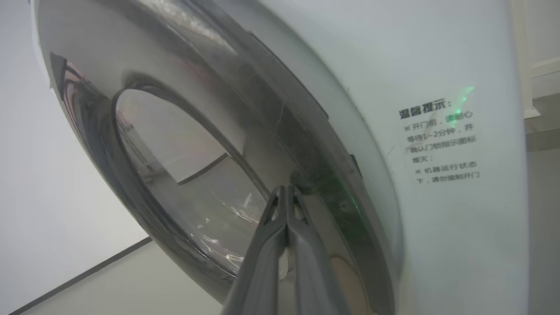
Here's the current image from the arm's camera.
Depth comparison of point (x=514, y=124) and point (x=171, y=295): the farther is point (x=171, y=295).
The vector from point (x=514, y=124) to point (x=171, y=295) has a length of 104.9cm.
